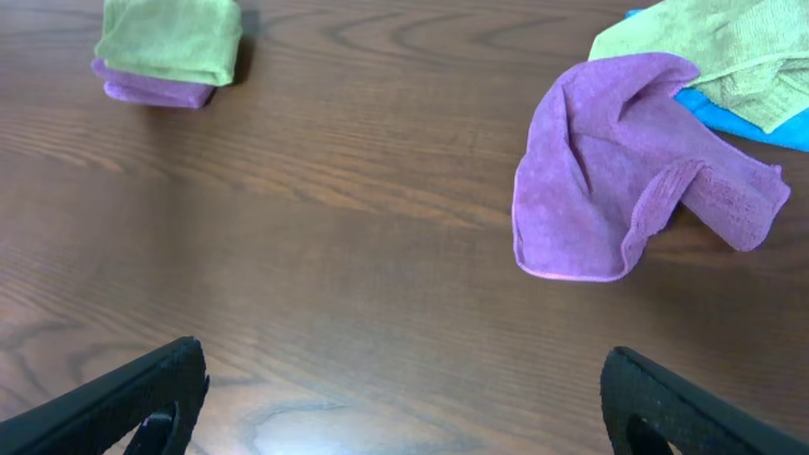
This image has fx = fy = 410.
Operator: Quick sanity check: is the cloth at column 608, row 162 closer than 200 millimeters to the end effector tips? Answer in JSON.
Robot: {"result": false}
